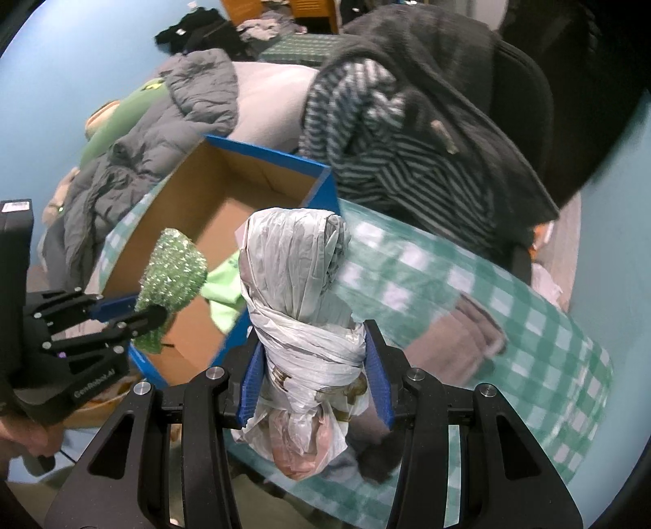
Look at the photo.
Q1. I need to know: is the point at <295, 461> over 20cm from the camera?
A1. no

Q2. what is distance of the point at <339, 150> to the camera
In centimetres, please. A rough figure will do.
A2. 45cm

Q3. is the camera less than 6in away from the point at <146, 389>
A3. yes

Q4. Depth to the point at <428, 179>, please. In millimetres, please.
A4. 451mm

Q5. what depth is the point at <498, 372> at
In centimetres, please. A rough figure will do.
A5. 24cm

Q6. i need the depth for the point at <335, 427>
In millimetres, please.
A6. 104mm

